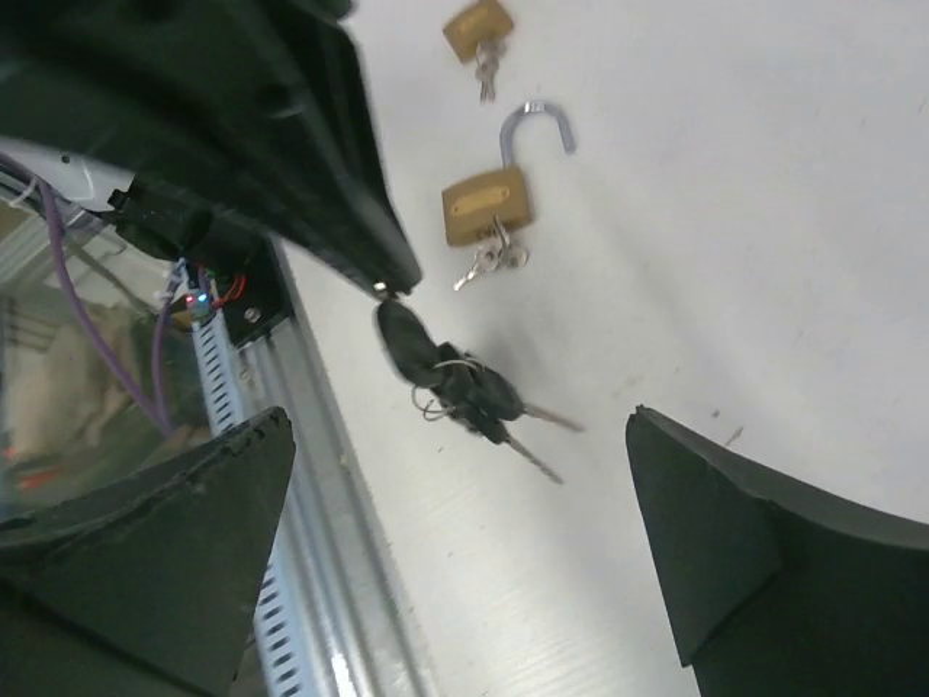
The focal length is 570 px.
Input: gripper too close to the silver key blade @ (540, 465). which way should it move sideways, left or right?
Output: left
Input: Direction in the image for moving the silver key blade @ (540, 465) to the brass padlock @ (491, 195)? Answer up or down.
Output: up
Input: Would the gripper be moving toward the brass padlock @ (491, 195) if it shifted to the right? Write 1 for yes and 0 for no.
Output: 1
